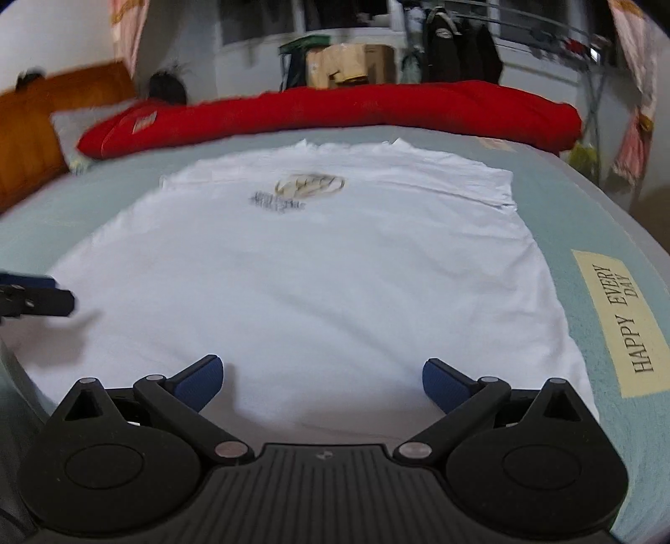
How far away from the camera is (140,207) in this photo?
0.358m

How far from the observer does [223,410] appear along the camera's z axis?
0.446 ft

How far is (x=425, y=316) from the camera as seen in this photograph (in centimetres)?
17.4

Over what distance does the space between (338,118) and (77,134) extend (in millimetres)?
1197

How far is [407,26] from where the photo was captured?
1492 mm

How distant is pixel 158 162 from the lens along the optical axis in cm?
67.3

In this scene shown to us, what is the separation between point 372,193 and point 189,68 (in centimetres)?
246.9

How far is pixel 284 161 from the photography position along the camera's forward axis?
42.2 centimetres

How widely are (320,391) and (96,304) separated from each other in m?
0.196

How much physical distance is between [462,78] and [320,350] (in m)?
1.640

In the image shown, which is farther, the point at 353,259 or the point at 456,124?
the point at 456,124

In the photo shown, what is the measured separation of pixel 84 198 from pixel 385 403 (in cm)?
72.3

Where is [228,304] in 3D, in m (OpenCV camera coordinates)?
(-0.062, 0.010, 0.193)

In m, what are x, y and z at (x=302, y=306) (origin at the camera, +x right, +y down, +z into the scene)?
(-0.013, 0.011, 0.188)

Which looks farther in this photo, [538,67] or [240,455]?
[538,67]

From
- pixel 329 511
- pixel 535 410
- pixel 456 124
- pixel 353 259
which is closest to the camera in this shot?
pixel 329 511

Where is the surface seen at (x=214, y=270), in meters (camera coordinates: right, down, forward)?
(-0.082, -0.013, 0.222)

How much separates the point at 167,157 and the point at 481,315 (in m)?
0.842

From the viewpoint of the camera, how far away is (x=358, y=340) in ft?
0.541

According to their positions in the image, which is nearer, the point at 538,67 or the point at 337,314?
the point at 337,314

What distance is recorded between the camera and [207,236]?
0.874ft

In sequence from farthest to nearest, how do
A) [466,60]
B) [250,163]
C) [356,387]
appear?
[466,60], [250,163], [356,387]

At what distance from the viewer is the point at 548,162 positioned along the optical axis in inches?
19.42
